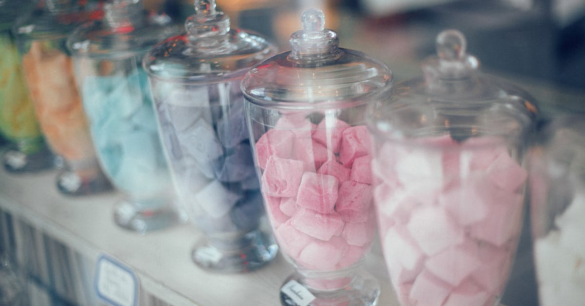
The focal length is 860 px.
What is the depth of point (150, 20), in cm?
102.6
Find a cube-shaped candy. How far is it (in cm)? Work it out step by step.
Pixel: (453, 264)
Edge pixels: (424, 267), (480, 262)
Span in the image = √((480 − 424)² + (267 − 262)²) = 56 px
Real span ≈ 4.6 cm
Depth = focal length × real span ÷ span in the image = 860 × 4.6 ÷ 56 = 70.6 cm
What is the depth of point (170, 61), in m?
0.861
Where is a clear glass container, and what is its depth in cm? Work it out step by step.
Pixel: (316, 161)
Edge pixels: (304, 11), (328, 304)
Span in the image = √((328 − 304)² + (304 − 11)²) = 294 px
Real span ≈ 26.4 cm
Depth = focal length × real span ÷ span in the image = 860 × 26.4 ÷ 294 = 77.2 cm
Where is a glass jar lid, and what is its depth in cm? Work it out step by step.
Pixel: (454, 100)
Edge pixels: (369, 106), (532, 99)
Span in the image = √((532 − 369)² + (106 − 99)²) = 163 px
Real span ≈ 13.4 cm
Depth = focal length × real span ÷ span in the image = 860 × 13.4 ÷ 163 = 70.7 cm
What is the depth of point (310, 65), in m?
0.776
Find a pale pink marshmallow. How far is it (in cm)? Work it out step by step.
Pixel: (401, 255)
Edge pixels: (392, 227), (410, 280)
Span in the image = √((410 − 392)² + (280 − 227)²) = 56 px
Real span ≈ 4.8 cm
Depth = focal length × real span ÷ span in the image = 860 × 4.8 ÷ 56 = 73.7 cm
